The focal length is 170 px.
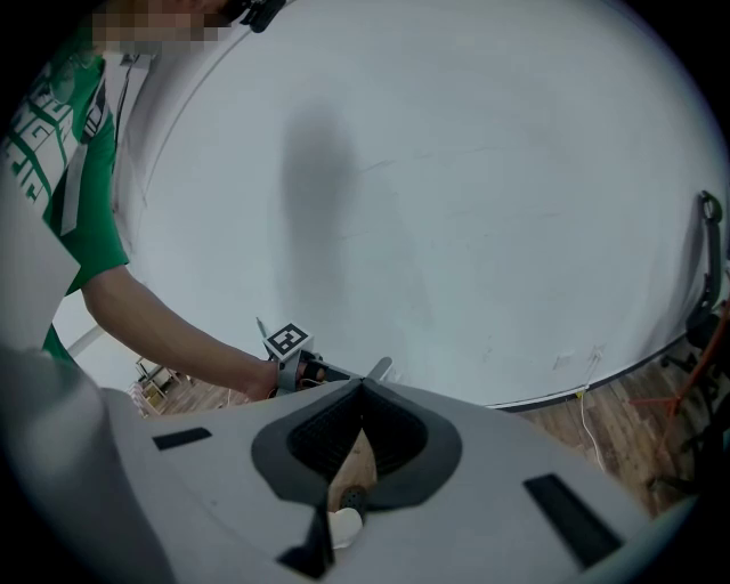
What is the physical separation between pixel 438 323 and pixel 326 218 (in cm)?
50.4

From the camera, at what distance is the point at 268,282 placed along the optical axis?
700 millimetres

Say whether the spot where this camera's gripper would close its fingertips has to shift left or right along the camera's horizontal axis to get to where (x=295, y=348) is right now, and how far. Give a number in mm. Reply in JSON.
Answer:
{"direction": "left", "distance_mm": 101}

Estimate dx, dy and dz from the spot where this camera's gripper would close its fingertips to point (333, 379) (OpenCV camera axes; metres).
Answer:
(-0.039, 0.073, 0.126)

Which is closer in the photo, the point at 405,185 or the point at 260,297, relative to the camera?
the point at 405,185

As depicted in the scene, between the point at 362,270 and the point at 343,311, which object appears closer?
the point at 362,270

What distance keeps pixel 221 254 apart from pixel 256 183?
1.423 feet

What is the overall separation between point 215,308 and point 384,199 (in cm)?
123.8

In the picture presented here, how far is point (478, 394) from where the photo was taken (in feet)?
2.129

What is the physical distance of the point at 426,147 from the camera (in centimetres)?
35.4

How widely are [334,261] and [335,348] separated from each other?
0.405m

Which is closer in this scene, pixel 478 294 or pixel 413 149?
pixel 413 149

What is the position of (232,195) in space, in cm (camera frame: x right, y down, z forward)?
(-55.3, -40.1, 55.5)

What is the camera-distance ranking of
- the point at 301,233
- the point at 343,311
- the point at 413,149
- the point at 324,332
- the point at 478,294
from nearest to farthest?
the point at 413,149, the point at 478,294, the point at 301,233, the point at 343,311, the point at 324,332

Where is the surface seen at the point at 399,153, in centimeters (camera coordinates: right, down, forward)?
(8.9, -36.5, 37.8)

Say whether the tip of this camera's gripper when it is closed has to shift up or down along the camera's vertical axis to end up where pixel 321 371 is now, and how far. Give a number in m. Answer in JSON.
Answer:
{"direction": "down", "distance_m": 0.064}

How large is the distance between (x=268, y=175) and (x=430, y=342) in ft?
2.745

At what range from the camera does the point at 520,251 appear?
388mm

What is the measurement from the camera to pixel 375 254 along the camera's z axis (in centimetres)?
52.3

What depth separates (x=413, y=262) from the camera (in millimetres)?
499

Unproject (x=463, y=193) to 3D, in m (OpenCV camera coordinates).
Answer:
(0.254, -0.257, 0.379)

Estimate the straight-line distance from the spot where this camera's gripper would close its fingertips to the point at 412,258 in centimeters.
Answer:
44.1

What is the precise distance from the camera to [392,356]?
68.1 cm

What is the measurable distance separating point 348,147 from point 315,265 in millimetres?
391

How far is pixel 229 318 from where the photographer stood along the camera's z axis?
93.4 centimetres

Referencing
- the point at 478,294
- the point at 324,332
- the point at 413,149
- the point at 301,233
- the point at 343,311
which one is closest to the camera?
the point at 413,149

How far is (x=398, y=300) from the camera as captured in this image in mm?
566
